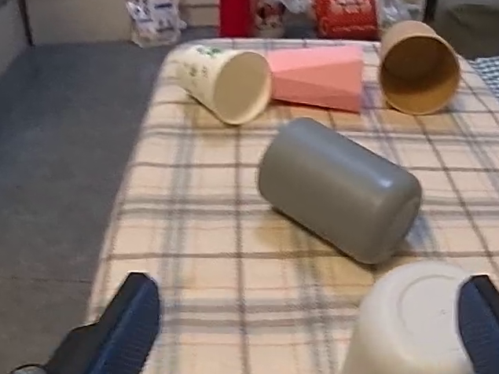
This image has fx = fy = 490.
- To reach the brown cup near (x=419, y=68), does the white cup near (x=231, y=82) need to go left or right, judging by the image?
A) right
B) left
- A)
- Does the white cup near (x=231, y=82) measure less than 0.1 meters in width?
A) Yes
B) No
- A)
